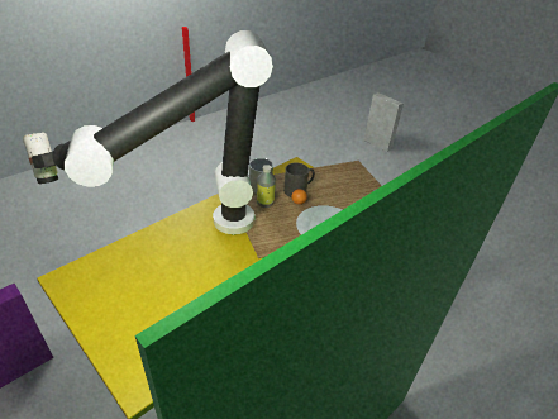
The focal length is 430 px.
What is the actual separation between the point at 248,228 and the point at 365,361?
586 mm

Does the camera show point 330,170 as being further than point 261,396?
Yes

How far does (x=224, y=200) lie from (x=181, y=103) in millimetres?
370

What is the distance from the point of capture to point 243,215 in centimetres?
147.0

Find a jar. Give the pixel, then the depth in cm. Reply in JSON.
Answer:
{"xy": [38, 148], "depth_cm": 118.5}

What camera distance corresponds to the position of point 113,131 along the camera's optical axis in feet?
3.530

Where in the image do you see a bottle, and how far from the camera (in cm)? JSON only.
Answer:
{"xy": [266, 187], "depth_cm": 153.0}

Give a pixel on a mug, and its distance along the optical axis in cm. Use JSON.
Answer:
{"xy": [296, 181], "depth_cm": 159.3}

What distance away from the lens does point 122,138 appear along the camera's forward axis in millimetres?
1078

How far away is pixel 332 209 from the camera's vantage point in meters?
1.580

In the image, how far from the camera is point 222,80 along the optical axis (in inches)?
44.23

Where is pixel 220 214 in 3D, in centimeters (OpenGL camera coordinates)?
(-20.0, -1.8, -148.8)

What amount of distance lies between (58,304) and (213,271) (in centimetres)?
44.3

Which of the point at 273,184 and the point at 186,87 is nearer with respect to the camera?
the point at 186,87

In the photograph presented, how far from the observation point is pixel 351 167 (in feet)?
5.988

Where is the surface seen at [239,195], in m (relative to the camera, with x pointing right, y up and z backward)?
(-0.125, 0.044, -1.376)

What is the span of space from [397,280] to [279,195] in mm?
777

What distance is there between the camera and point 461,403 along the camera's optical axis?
80.20 inches

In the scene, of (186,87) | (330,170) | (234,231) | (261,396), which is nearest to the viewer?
(261,396)

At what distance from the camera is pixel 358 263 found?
0.735 metres
